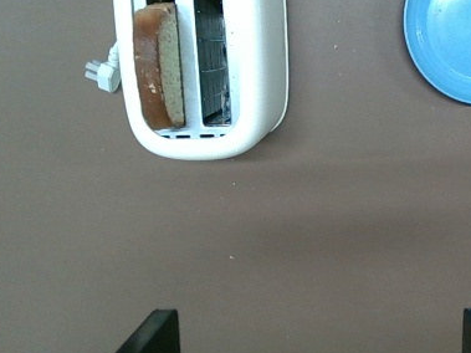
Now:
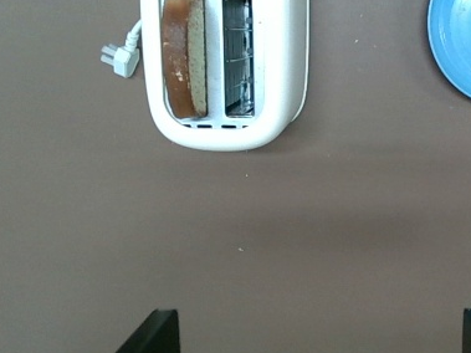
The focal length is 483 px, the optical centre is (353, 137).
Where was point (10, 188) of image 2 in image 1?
[2, 206]
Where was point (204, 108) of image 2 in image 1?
[181, 119]
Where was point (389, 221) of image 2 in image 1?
[377, 223]
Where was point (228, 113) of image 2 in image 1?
[206, 123]
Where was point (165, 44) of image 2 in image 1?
[137, 57]
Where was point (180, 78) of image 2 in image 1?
[154, 90]
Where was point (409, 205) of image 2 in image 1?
[396, 207]
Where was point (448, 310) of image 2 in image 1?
[446, 311]
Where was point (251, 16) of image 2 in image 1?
[225, 27]
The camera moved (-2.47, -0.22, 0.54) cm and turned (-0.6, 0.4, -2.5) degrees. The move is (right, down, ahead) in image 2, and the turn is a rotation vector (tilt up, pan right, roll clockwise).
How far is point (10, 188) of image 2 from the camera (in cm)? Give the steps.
Same point in image 1: (2, 206)
Lens distortion: too large to triangulate
Depth ≈ 60.8 cm
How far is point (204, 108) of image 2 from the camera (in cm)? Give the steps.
Same point in image 1: (181, 119)
Lens distortion: small
Without the rotation = (181, 119) rotated by (0.6, -0.4, 2.5) degrees = (178, 106)
Disparity in x = 178 - 204 = -26 px
Pixels from centre = 178 - 353 = -175 px
Depth = (focal length · move right - pixels from centre · move ahead) / disparity = (483 · (-2.47) - (-175) · 0.54) / (-26) = (-1193.01 - (-94.5)) / (-26) = -1098.51 / (-26) = 42.3 cm
